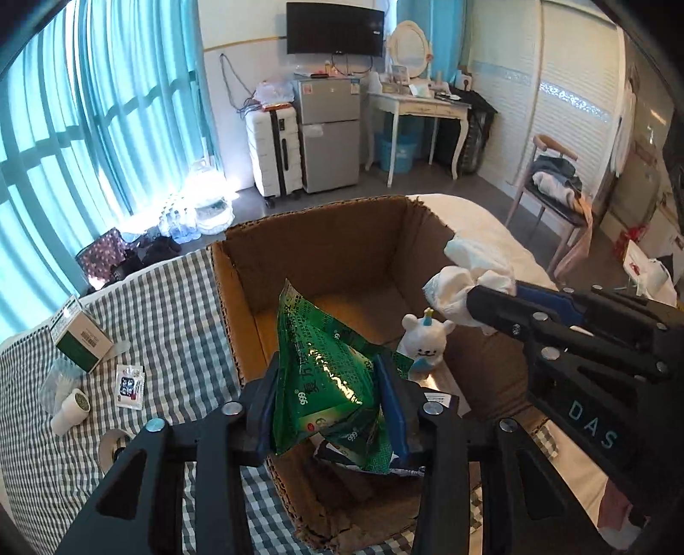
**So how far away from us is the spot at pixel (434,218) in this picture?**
I'd estimate 25.2 cm.

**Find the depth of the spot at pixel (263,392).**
8.1 cm from the camera.

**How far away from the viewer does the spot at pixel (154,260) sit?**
122.6 cm from the camera.

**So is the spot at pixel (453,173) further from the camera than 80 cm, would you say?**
yes

